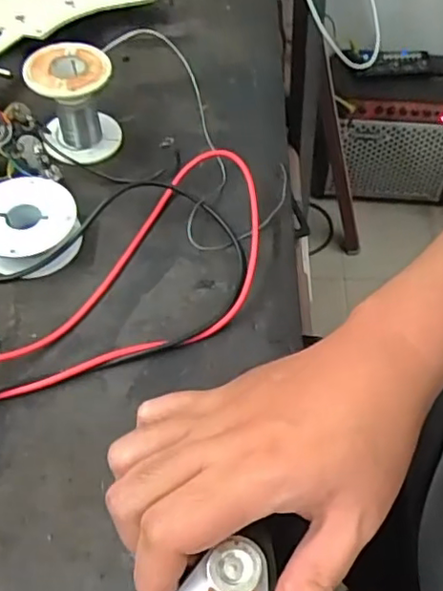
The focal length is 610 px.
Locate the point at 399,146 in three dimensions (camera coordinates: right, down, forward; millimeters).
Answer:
(397, -326, 1388)

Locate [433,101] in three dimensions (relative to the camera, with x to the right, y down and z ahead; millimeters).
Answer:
(454, -408, 1339)

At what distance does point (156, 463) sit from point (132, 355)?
9.4cm

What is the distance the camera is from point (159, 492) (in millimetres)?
248

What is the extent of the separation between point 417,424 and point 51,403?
7.44 inches

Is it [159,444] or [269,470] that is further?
[159,444]

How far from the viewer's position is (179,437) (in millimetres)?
269

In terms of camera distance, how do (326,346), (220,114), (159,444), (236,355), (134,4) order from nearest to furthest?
1. (159,444)
2. (326,346)
3. (236,355)
4. (220,114)
5. (134,4)

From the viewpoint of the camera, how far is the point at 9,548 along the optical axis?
0.282 metres

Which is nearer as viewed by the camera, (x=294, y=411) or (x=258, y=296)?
(x=294, y=411)

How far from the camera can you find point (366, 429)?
0.261m

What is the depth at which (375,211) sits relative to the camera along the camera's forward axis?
1.483m

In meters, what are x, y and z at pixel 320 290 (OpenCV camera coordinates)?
(0.220, -0.007, 1.356)

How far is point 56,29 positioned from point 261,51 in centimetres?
16.0

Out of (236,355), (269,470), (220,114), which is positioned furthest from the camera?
(220,114)

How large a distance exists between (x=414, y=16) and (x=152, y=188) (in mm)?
1209

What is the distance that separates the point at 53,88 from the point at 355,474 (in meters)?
0.294

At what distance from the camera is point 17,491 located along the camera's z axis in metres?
0.298

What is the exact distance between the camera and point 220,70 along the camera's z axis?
19.81 inches

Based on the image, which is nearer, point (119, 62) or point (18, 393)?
point (18, 393)

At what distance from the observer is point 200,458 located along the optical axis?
0.254 meters

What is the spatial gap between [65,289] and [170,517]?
17.9 cm

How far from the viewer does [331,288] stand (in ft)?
4.459
